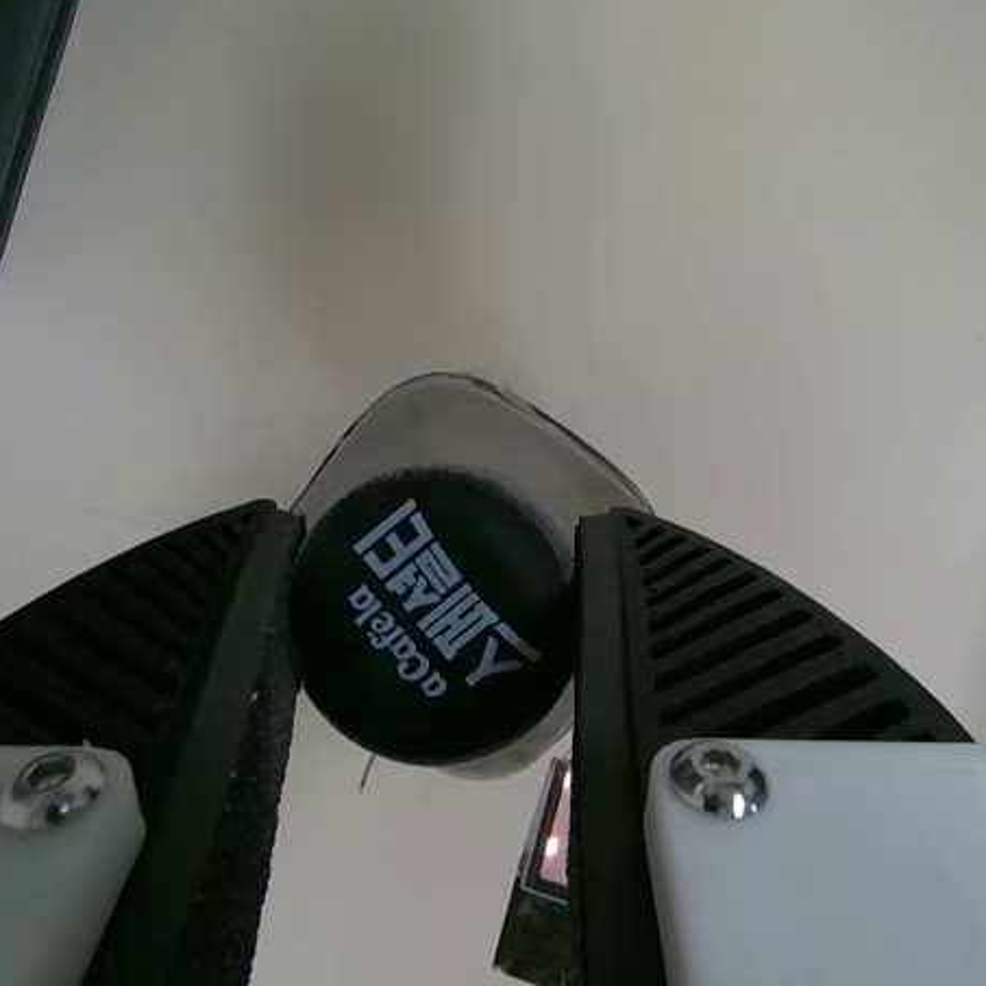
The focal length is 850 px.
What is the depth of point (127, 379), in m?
0.29
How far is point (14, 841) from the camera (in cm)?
6.2
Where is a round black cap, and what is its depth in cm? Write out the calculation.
Pixel: (429, 584)
Edge pixels: (433, 471), (433, 762)
Span in pixels = 762 − 471 = 291 px
Physical span ≈ 4.1 cm
Distance = focal length × physical span ÷ span in pixels = 850 × 4.1 ÷ 291 = 12.0 cm
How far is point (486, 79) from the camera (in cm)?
29.0
